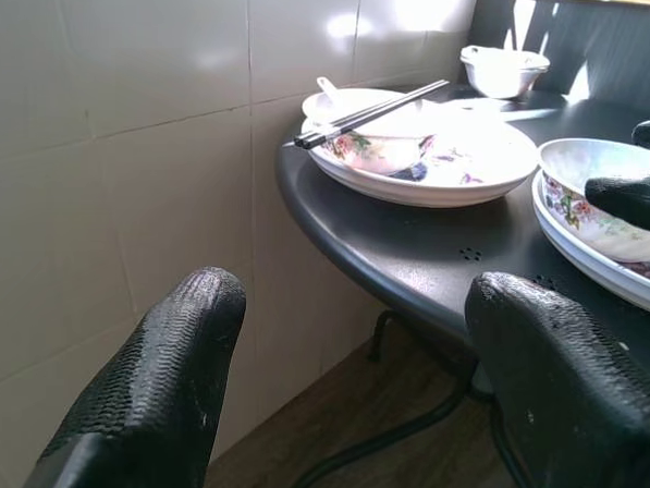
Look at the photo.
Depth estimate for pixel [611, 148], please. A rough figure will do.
About 36 centimeters from the camera.

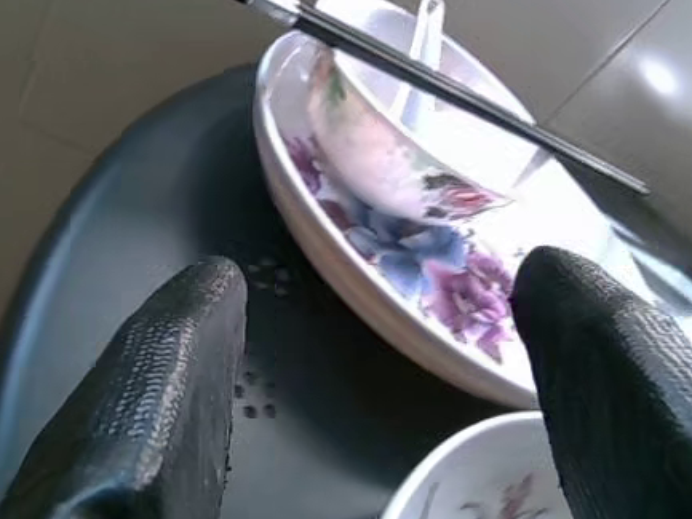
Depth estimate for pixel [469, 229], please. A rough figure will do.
About 32 centimeters from the camera.

